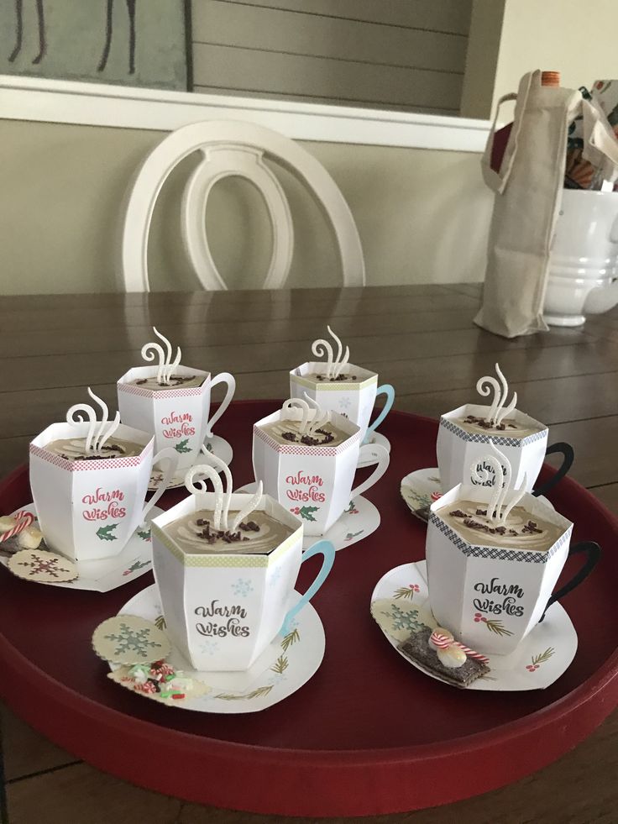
Prompt: what length is the canvas tote bag at (525, 207)
Answer in cm. Tell me briefly.
Response: Around 37.0 centimeters long.

Prompt: Estimate how far from the lens the candy cane at (452, 642) is. Answer in cm. Tell me briefly.
Response: About 68.9 centimeters from the camera.

Prompt: For a 4.6 centimeters opening, is the canvas tote bag at (525, 207) narrow enough?
Response: No.

Prompt: I need to know which is nearer the camera, the white paper mug at (231, 588) or the canvas tote bag at (525, 207). Tell me briefly.
Response: Looks like the white paper mug.

